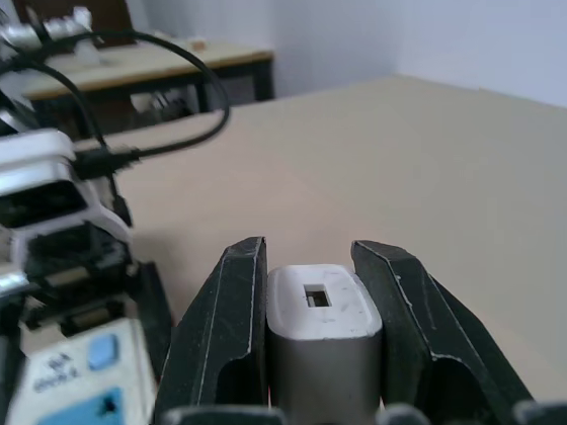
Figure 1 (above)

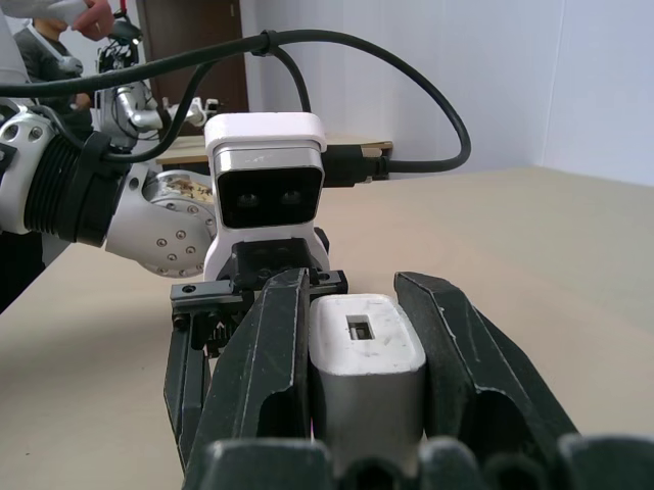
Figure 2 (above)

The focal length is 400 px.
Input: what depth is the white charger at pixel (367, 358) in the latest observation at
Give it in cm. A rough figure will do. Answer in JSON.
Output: {"answer_cm": 7}
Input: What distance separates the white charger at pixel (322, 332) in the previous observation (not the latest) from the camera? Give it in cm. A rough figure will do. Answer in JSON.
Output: {"answer_cm": 7}
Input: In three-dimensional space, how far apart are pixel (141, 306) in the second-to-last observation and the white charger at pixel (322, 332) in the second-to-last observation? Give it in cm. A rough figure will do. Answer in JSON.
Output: {"answer_cm": 16}
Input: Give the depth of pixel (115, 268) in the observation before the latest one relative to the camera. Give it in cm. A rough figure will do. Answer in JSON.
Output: {"answer_cm": 21}
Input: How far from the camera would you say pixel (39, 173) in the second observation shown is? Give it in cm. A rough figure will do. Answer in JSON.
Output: {"answer_cm": 20}
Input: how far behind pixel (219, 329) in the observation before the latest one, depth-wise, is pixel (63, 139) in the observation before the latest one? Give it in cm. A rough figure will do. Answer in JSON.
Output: {"answer_cm": 13}
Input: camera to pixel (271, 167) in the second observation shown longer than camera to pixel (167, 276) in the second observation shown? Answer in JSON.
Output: {"answer": false}
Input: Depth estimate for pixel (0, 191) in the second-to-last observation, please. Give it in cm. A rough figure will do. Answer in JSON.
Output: {"answer_cm": 17}
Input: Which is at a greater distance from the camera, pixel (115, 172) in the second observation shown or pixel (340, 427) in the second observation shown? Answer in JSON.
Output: {"answer": "pixel (115, 172) in the second observation shown"}
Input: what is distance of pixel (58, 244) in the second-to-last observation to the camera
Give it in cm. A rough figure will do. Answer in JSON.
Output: {"answer_cm": 20}
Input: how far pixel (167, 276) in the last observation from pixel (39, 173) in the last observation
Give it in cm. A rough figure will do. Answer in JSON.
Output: {"answer_cm": 8}
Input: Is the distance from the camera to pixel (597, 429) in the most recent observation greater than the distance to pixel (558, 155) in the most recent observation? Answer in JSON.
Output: {"answer": false}
